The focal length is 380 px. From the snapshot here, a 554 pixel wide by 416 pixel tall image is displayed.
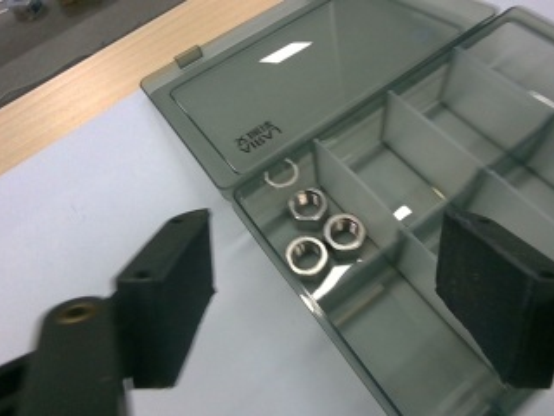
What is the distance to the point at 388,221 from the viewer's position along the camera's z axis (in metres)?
0.16

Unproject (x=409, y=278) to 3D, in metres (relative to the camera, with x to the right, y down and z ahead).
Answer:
(0.065, 0.034, 0.180)

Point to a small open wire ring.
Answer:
(281,175)

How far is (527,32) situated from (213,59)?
0.20 meters

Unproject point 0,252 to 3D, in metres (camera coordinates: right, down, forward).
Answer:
(-0.166, 0.027, 0.232)

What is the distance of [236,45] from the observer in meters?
0.28

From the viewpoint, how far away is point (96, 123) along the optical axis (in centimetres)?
27.2

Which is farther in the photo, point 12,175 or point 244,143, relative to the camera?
point 12,175

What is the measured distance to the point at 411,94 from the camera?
22.3cm

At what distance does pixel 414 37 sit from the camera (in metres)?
0.26

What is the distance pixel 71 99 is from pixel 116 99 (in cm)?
4.1

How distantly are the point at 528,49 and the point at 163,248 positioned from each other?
0.23 meters

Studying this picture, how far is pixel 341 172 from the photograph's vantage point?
0.585 ft

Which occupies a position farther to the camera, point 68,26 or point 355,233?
point 68,26

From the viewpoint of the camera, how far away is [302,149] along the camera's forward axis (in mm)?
186

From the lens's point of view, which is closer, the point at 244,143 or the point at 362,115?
the point at 362,115

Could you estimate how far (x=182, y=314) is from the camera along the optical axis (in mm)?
77

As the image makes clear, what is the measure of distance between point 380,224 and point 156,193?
139 millimetres
